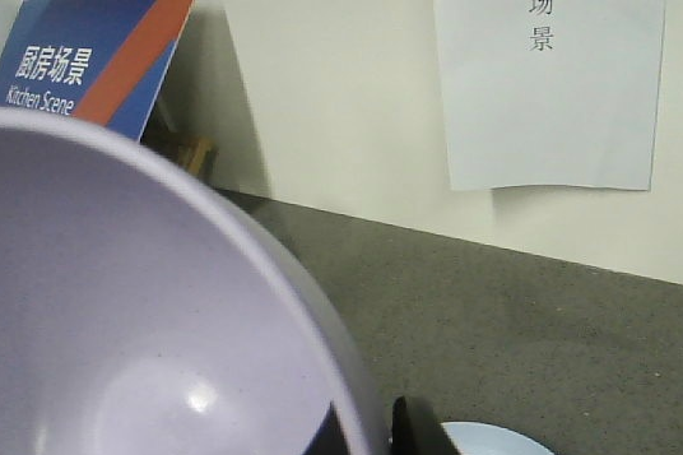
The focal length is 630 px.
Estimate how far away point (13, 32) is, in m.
1.156
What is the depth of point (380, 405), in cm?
11.1
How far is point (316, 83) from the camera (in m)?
0.856
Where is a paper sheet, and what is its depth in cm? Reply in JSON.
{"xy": [551, 82], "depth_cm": 62.1}
